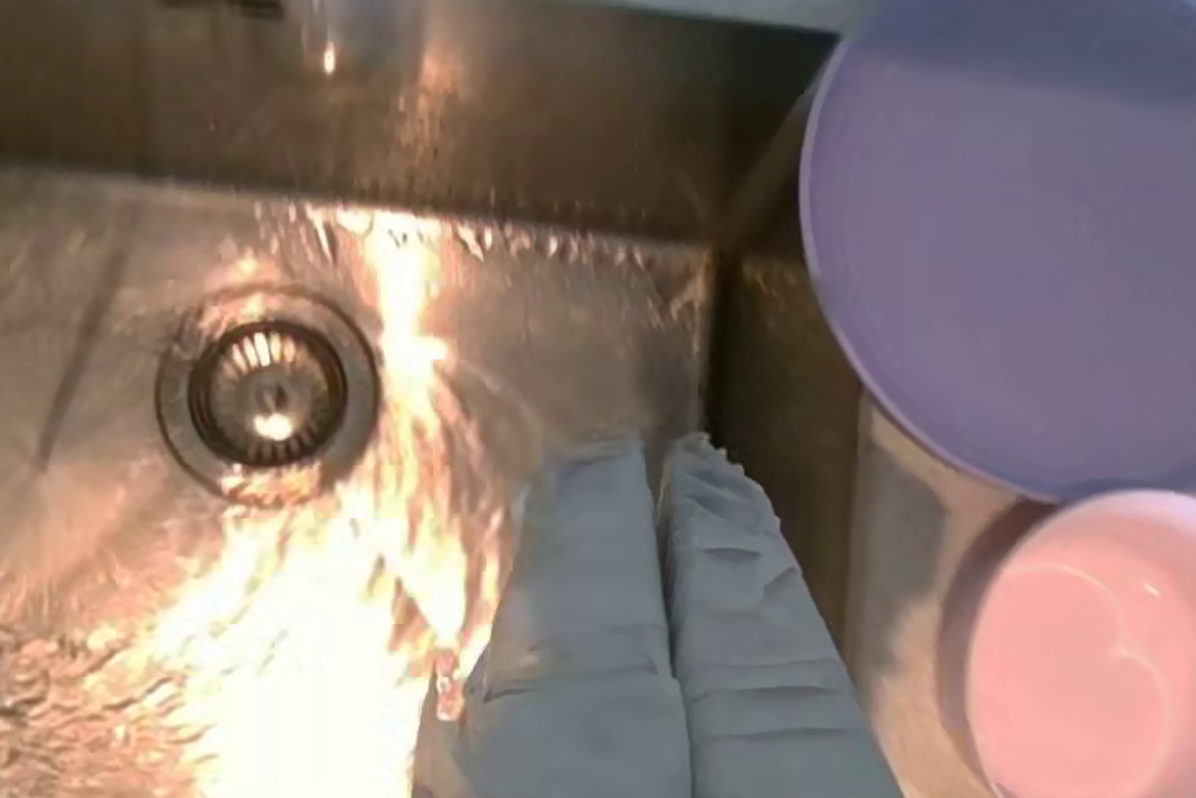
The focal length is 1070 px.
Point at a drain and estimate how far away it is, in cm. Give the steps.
Position in the image: (263, 376)
Edge pixels: (157, 397), (374, 397)
Apparent size = 374 - 157 = 217 px
Real size: about 11.8 cm
Depth = focal length * real size / apparent size = 1070 * 11.8 / 217 = 58.2 cm
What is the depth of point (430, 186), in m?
0.575
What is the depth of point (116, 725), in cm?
57.2
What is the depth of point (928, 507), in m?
0.389
